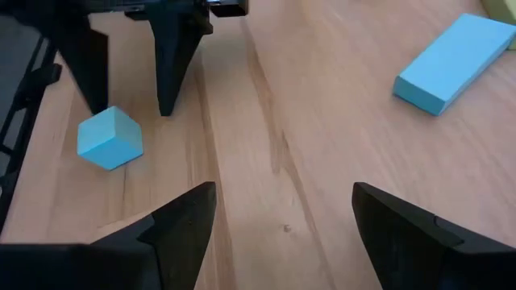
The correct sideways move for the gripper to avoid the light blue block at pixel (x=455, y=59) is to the left.
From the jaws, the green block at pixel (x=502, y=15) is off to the right as seen in the photo.
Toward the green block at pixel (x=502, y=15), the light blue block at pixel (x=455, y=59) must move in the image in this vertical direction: up.
